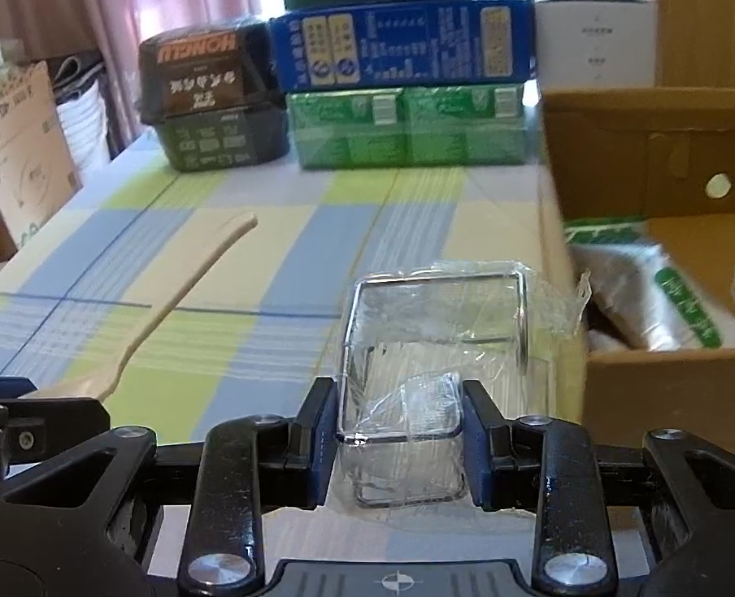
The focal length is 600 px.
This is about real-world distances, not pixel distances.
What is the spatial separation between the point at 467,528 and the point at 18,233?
4.263ft

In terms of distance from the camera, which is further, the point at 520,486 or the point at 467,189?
the point at 467,189

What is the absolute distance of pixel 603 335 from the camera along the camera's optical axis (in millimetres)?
357

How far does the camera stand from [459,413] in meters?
0.136

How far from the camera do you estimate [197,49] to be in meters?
0.640

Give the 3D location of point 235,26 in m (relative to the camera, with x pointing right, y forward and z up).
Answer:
(-0.156, 0.642, 0.311)

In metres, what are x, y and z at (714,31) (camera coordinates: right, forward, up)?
(0.474, 0.677, 0.359)

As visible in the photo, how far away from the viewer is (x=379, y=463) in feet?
0.469

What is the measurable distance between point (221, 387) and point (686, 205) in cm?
43.9

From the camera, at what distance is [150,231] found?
63.9 cm

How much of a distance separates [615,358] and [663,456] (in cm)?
15.4

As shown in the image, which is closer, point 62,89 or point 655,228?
point 655,228

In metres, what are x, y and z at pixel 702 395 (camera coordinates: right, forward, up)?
(0.139, 0.226, -0.043)

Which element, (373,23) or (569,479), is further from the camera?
(373,23)

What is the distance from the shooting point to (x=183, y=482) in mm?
91

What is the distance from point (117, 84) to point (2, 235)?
0.681 meters

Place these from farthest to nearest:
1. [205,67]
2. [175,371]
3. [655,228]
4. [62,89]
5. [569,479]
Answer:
[62,89], [205,67], [655,228], [175,371], [569,479]

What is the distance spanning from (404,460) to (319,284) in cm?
38.7

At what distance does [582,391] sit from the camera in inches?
8.85

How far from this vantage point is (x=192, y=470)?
0.091 metres

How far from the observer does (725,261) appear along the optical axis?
0.461 metres

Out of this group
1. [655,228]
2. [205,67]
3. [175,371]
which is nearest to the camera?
[175,371]

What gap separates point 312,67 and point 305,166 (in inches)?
4.75
